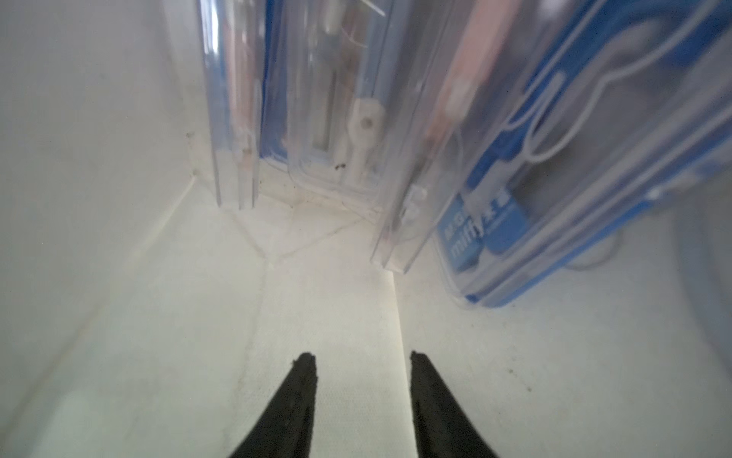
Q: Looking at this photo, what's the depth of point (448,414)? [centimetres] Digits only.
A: 6.6
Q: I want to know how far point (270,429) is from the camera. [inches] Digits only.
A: 2.5
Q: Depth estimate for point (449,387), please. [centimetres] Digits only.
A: 19.2
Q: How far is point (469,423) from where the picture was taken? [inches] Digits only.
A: 2.5
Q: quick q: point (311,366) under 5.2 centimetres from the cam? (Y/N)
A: N
